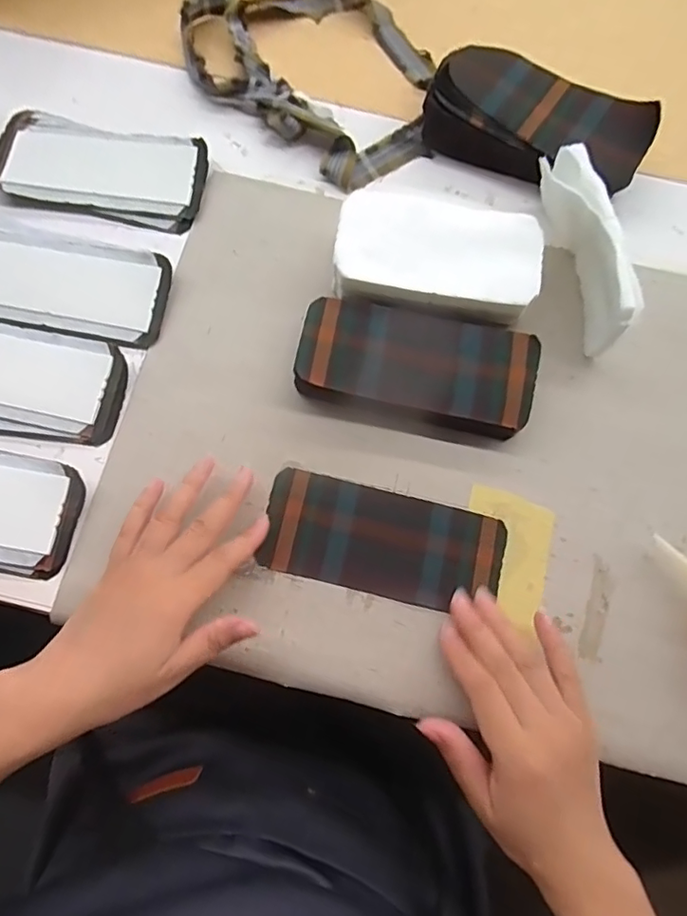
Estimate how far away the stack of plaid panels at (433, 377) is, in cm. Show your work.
Edge pixels: (300, 338), (534, 392)
Real size ~ 17.6 cm
Size in pixels = sqrt((534 - 300)**2 + (392 - 338)**2) = 240 px
Focal length ~ 550 px
Distance from the camera = focal length * real size / size in pixels = 550 * 17.6 / 240 = 40.3 cm
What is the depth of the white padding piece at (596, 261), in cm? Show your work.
Edge pixels: (557, 153), (619, 338)
Real size ~ 14.3 cm
Size in pixels = sqrt((619 - 557)**2 + (338 - 153)**2) = 195 px
Distance from the camera = focal length * real size / size in pixels = 550 * 14.3 / 195 = 40.3 cm
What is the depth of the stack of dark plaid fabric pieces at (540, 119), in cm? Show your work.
Edge pixels: (429, 87), (642, 159)
Real size ~ 18.3 cm
Size in pixels = sqrt((642 - 429)**2 + (159 - 87)**2) = 225 px
Distance from the camera = focal length * real size / size in pixels = 550 * 18.3 / 225 = 44.7 cm
